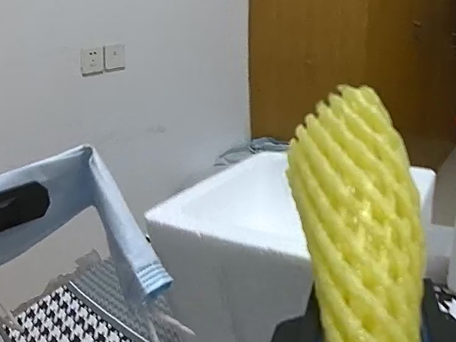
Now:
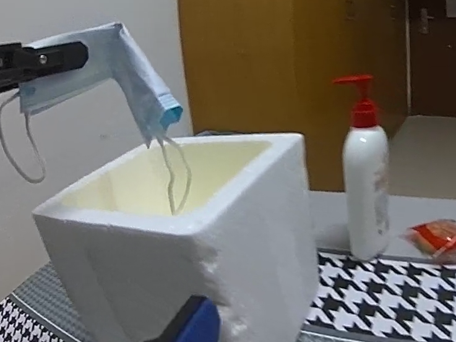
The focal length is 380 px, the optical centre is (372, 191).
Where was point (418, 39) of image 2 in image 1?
out of view
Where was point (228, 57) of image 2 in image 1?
[296, 67]
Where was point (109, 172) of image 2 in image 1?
[228, 181]
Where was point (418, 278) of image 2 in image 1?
out of view
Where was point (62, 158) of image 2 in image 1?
[118, 145]
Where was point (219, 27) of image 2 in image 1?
[289, 36]
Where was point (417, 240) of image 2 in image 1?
out of view
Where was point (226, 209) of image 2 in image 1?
hidden
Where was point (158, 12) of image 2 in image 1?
[229, 12]
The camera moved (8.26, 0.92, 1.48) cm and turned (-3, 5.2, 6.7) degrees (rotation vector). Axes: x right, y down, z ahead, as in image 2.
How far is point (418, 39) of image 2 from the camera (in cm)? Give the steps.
Same point in image 1: out of view, so can't triangulate
Depth ≈ 361.9 cm
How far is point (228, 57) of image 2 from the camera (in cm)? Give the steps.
Same point in image 1: (296, 67)
Lens distortion: too large to triangulate
Depth ≈ 145.8 cm
